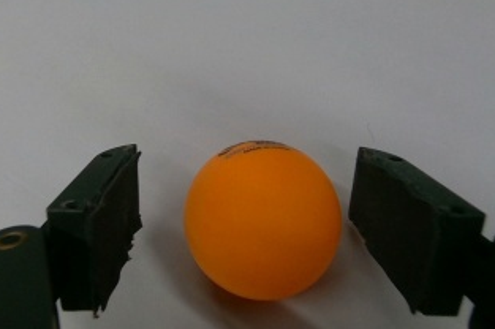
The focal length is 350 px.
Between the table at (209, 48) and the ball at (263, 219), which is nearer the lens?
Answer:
the ball
